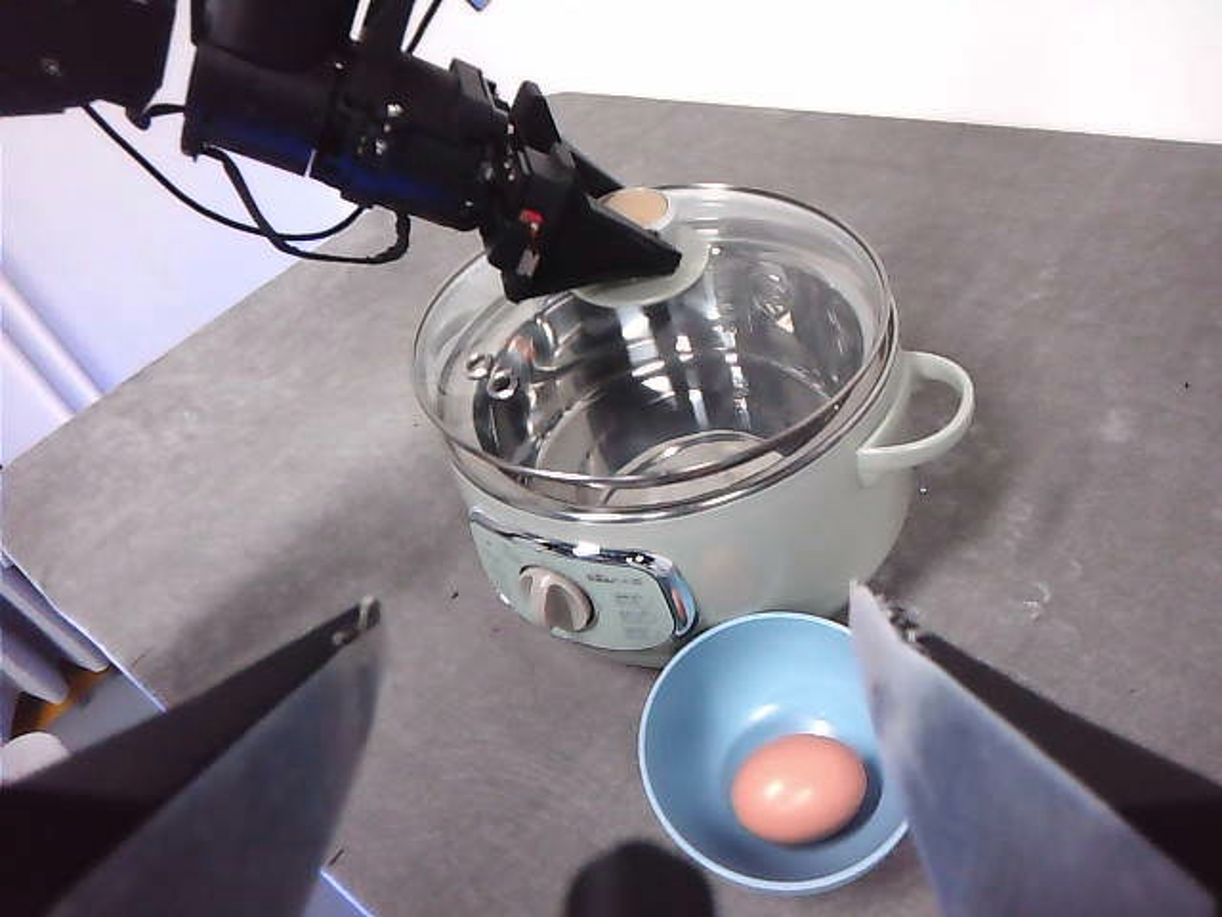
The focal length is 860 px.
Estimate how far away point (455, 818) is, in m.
0.43
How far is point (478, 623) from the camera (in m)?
0.51
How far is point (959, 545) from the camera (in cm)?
47.0
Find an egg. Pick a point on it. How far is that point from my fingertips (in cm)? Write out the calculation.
Where the fingertips would meet: pixel (625, 622), depth ≈ 13.4 cm
Egg: pixel (797, 789), depth ≈ 36.0 cm
Forward = object depth - fingertip depth = 36.0 - 13.4 = 22.6 cm
Right of the fingertips ≈ 7.1 cm
Down from the fingertips ≈ 11.3 cm
Distance = √(forward² + right² + down²) = √(22.6² + 7.1² + 11.3²) = 26.2 cm
